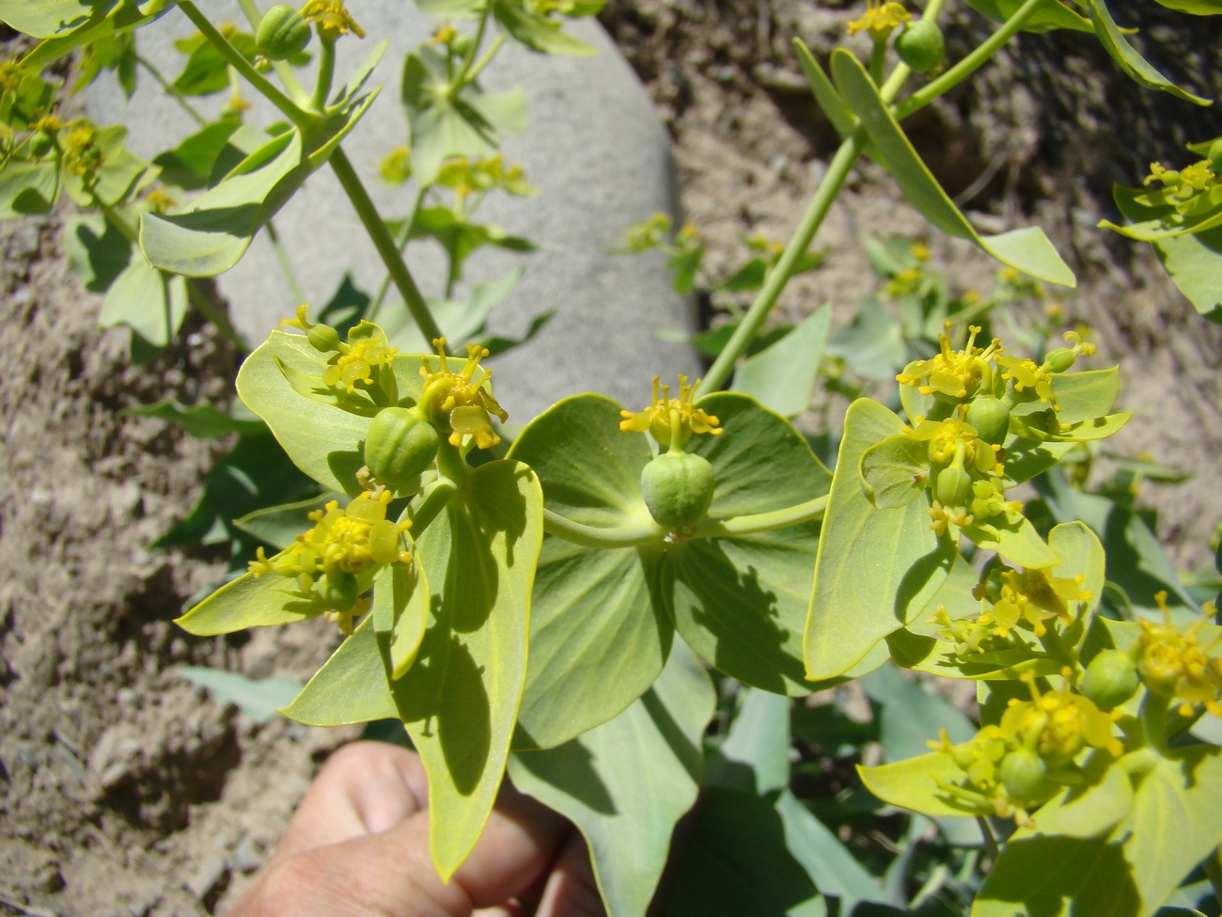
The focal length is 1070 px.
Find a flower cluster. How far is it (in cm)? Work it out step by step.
Pixel: (1027, 752)
Opposite edges: (947, 796), (1101, 710)
Apparent span = sqrt((1101 - 947)**2 + (796 - 710)**2) = 176 px
Real span ~ 1.6 cm
Distance = focal length * real span / apparent span = 1070 * 1.6 / 176 = 9.7 cm
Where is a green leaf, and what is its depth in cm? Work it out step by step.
Pixel: (471, 651)
Opposite edges: (445, 878), (496, 464)
Apparent span = sqrt((496 - 445)**2 + (878 - 464)**2) = 417 px
Real span ~ 4.0 cm
Distance = focal length * real span / apparent span = 1070 * 4.0 / 417 = 10.3 cm
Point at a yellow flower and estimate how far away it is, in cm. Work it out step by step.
Pixel: (340, 554)
Opposite edges: (256, 577), (408, 520)
Apparent span = sqrt((408 - 256)**2 + (577 - 520)**2) = 162 px
Real span ~ 1.5 cm
Distance = focal length * real span / apparent span = 1070 * 1.5 / 162 = 9.9 cm
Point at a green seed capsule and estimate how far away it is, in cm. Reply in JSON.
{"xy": [399, 447], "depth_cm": 9.9}
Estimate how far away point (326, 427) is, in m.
0.113
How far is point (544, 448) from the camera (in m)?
0.118
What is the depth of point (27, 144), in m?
0.150
